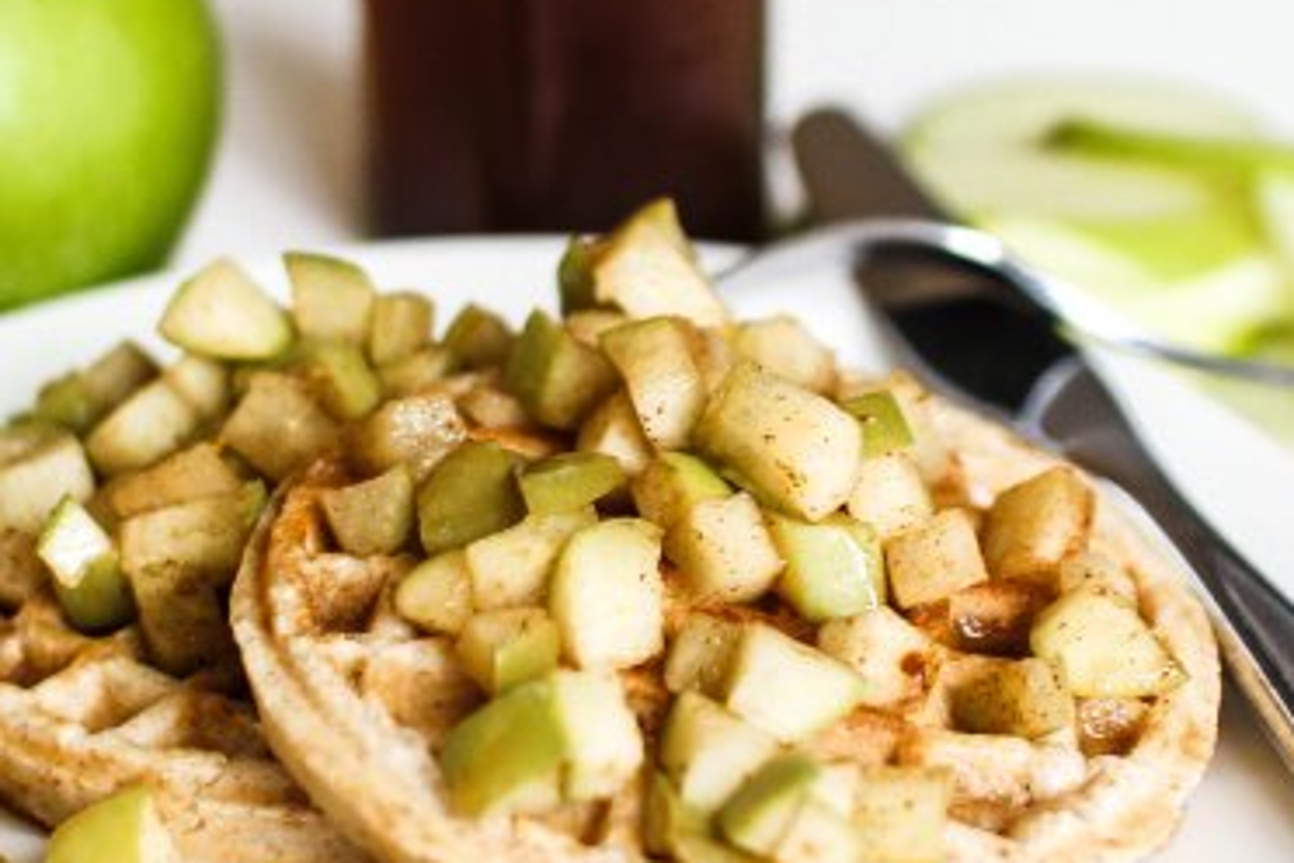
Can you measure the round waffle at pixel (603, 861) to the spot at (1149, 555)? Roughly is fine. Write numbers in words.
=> four inches
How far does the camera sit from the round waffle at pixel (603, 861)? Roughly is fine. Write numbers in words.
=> eighteen inches
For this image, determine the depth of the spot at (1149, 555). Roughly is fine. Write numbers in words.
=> twenty-one inches
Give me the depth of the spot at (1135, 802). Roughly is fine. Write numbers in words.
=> nineteen inches
